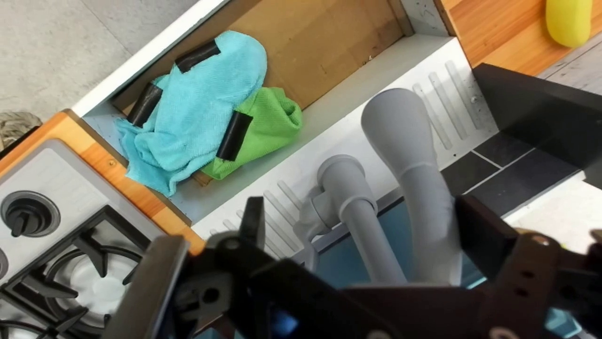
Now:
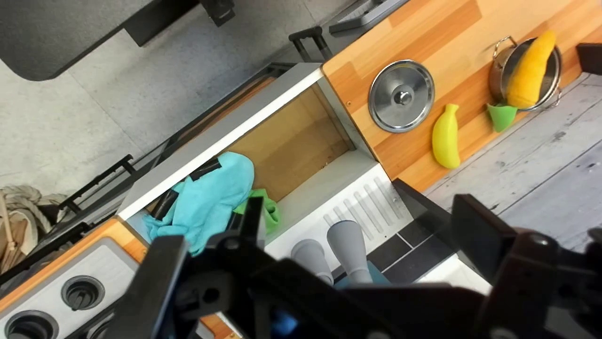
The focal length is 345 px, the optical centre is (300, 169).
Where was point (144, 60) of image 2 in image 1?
out of view
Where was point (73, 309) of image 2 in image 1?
[13, 233]
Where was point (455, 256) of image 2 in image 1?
[580, 176]
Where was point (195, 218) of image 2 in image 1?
[185, 124]
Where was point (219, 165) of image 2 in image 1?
[217, 51]
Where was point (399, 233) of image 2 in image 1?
[475, 151]
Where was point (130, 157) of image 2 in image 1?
hidden
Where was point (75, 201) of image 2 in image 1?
hidden
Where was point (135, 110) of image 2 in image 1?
[137, 21]
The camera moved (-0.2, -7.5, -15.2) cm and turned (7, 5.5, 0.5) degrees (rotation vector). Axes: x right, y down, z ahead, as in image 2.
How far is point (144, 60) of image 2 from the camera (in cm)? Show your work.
In image 1: out of view, so can't triangulate
Depth ~ 88.3 cm
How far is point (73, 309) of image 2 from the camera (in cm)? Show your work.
In image 1: (13, 233)
Lens distortion: small
Corrected for the turn = (13, 233) rotated by (-7, -5.5, -0.5) degrees = (-59, 289)
Disparity in x = -59 - 73 = -132 px
Pixels from centre = -59 - 300 = -359 px
Depth = (focal length * move right - pixels from centre * move ahead) / disparity = (345 * (-0.2) - (-359) * (-15.2)) / (-132) = (-69 - 5456.8) / (-132) = -5525.8 / (-132) = 41.9 cm
